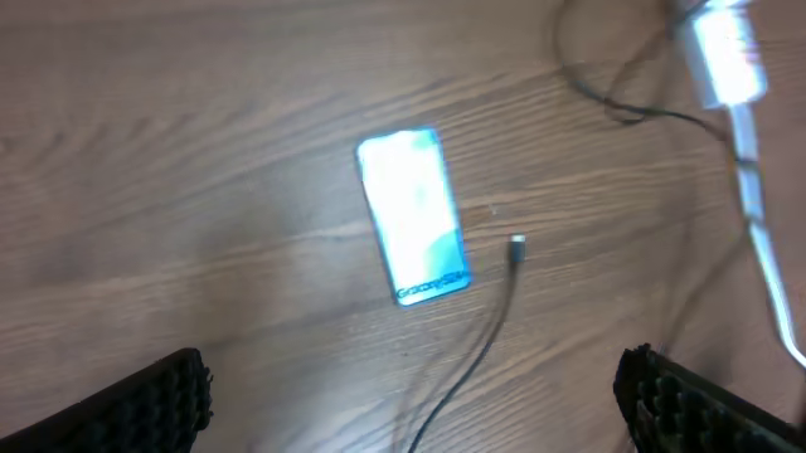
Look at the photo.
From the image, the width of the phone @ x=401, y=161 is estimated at 8.0 centimeters.
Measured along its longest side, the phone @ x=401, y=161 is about 15.9 centimeters.
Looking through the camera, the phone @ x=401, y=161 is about 38.9 centimeters away.
